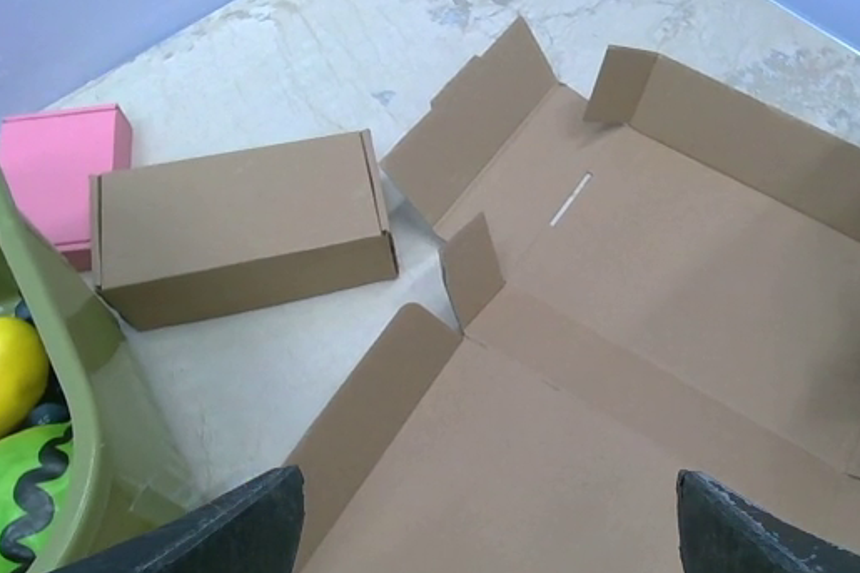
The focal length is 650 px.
If the gripper heads right from where it is now, is it moving away from the green ball? Answer yes or no. Answer: yes
Which side of the frame must the box @ (202, 238) be shifted toward so it is in line with the gripper? Answer: right
To drag the green ball across to the box @ (202, 238), does it go up or down in the image? Answer: up
If the gripper picked up the box @ (202, 238), would it bring it closer to the camera or farther from the camera to place it at the green ball? Answer: closer
